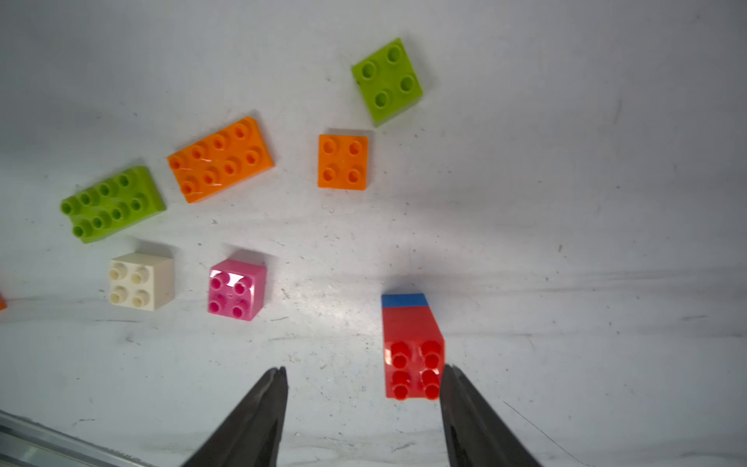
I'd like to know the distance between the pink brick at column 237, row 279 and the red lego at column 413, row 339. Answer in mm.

119 mm.

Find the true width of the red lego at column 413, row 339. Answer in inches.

1.2 in.

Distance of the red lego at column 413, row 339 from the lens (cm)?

13.5 cm.

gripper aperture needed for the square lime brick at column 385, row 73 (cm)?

3.2 cm.

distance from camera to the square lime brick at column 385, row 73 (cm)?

14.9 cm.

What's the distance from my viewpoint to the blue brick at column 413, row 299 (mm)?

182 mm.

